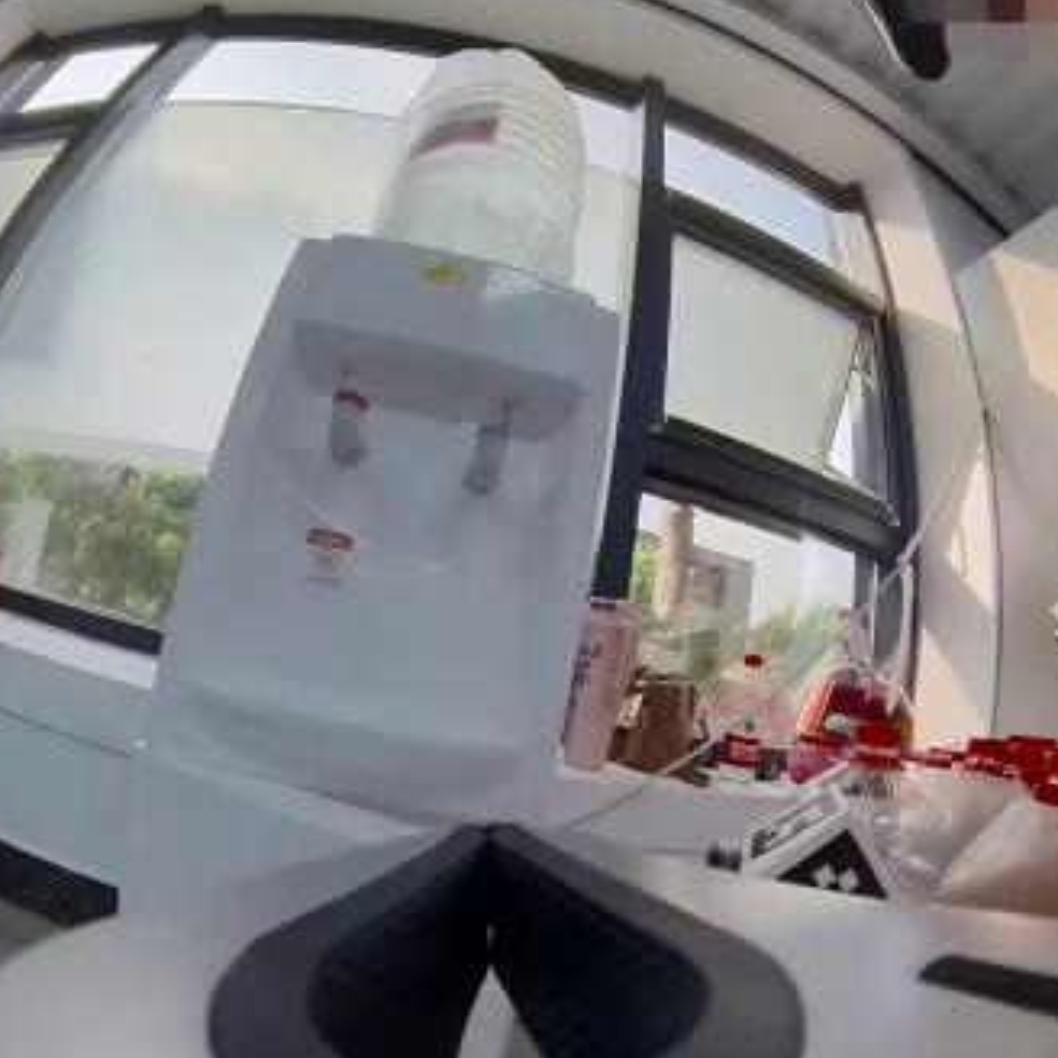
What distance is the dispenser at (391,520) from the camera at in centimeters? A rough figure will do.
37
Looking at the picture, what's the actual width of the dispenser at (391,520) in centimeters? A rough figure will do.
30
